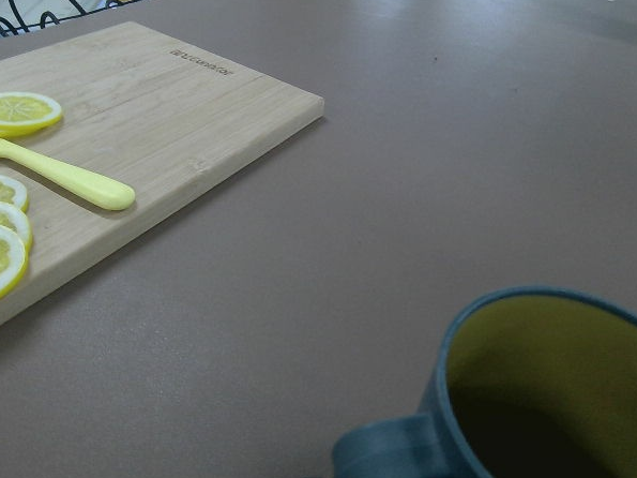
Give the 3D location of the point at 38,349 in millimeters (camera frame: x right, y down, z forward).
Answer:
(-132, 52, 234)

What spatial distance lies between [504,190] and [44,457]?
1.073ft

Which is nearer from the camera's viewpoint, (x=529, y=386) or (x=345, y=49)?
(x=529, y=386)

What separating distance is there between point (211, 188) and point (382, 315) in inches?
5.77

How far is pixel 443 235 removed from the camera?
1.066ft

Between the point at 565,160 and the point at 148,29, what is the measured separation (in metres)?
0.408

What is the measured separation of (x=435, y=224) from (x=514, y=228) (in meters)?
0.055

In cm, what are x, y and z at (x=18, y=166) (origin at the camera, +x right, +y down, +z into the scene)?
(-18.5, -4.5, 30.7)

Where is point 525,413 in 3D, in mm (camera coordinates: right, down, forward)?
(87, 73, 210)

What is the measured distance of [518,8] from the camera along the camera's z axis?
2.390 ft

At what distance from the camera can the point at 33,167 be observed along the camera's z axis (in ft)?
0.982

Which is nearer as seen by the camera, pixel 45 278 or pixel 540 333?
pixel 540 333

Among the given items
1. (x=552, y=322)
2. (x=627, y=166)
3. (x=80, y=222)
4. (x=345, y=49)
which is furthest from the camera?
(x=345, y=49)

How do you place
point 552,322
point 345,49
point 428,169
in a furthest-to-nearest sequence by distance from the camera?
point 345,49, point 428,169, point 552,322

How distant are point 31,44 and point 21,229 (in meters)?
0.302

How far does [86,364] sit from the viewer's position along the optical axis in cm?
23.1

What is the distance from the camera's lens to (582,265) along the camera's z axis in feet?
1.040

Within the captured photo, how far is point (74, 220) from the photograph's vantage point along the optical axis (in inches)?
10.91

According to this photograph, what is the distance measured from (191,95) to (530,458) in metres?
0.339

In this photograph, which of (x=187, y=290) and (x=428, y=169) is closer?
(x=187, y=290)

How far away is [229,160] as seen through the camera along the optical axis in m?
0.342

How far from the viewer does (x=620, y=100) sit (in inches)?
20.31

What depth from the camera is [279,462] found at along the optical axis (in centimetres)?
20.6
